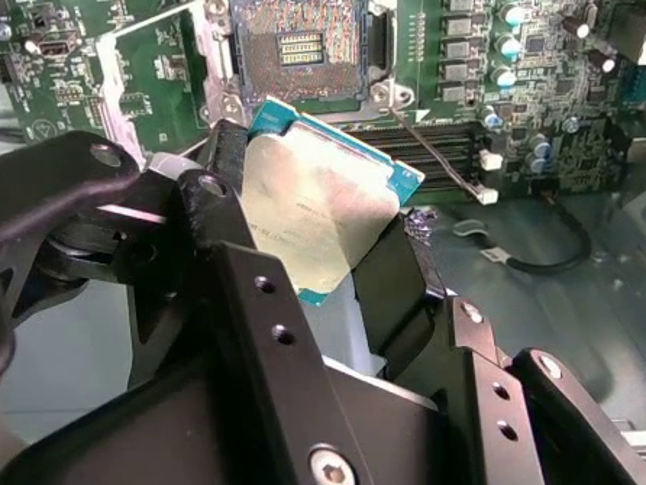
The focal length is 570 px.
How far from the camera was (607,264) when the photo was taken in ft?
0.88

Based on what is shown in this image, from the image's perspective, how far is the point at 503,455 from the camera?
80 millimetres

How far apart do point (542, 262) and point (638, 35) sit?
0.340 ft

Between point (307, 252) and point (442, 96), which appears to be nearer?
point (307, 252)

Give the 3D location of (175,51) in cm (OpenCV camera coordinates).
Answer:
(-6.8, -8.8, 25.6)

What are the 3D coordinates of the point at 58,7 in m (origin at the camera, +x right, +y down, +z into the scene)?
(-0.117, -0.104, 0.240)

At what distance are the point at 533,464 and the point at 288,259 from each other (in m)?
0.09

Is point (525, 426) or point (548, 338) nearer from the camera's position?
point (525, 426)

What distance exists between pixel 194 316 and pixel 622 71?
0.26 metres

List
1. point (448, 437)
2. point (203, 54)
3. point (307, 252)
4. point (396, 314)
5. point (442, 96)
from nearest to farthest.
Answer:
point (448, 437) → point (396, 314) → point (307, 252) → point (203, 54) → point (442, 96)

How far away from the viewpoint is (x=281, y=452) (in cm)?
6.2

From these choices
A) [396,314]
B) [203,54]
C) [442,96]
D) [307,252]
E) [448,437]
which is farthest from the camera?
[442,96]

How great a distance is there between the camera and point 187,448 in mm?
64

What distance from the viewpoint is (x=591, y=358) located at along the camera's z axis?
9.19 inches

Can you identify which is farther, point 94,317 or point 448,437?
point 94,317

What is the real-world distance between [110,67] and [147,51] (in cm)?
5.5

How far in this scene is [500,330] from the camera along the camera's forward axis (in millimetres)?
250

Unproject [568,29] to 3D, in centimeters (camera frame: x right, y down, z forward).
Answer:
(10.7, -9.3, 25.7)

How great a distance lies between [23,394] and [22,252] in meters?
0.17

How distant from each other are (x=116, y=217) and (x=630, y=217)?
0.23m

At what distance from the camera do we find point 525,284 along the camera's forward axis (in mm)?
269

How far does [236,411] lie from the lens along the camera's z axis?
71 mm

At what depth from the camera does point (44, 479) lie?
54mm
